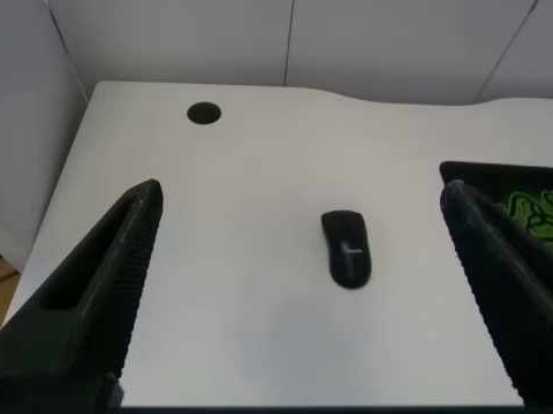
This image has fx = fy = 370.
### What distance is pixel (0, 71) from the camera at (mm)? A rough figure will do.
Approximately 442 mm.

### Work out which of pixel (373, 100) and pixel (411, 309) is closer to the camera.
Pixel (411, 309).

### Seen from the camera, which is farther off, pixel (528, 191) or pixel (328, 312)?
Pixel (528, 191).

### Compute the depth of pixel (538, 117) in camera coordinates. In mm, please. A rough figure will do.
Approximately 708 mm.

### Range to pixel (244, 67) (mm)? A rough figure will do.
Approximately 706 mm.

